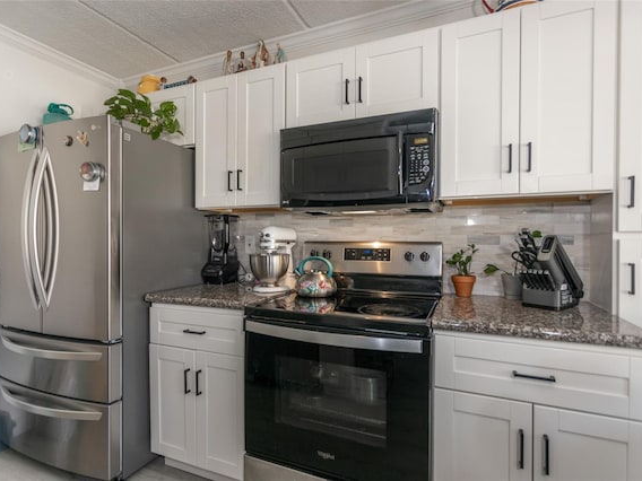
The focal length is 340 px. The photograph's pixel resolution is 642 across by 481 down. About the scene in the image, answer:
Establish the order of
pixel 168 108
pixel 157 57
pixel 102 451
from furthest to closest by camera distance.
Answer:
pixel 157 57 → pixel 168 108 → pixel 102 451

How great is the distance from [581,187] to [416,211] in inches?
28.0

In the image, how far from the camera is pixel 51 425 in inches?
68.7

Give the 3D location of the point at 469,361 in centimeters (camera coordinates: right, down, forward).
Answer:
(54, 44, 121)

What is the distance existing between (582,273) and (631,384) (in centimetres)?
70

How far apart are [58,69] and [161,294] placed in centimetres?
190

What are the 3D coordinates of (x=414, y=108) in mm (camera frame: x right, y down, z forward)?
(441, -622, 1582)

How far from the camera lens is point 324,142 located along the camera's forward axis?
1.68 meters

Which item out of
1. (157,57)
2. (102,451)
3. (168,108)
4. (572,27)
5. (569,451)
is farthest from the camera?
(157,57)

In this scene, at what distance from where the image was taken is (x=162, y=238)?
1911 mm

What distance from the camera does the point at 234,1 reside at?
1.87 m

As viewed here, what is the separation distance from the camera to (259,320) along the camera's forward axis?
1.48 metres

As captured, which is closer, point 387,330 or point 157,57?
point 387,330

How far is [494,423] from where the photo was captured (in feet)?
3.85

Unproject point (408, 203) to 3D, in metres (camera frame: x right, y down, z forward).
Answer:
(0.40, -0.17, 1.52)

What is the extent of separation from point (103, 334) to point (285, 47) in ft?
6.59

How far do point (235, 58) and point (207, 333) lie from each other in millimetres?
1898

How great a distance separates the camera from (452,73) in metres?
1.51

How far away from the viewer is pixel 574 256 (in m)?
1.60

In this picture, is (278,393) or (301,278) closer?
(278,393)

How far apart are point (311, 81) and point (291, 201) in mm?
653

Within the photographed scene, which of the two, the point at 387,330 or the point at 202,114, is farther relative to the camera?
the point at 202,114

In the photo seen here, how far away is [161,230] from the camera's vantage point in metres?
1.91
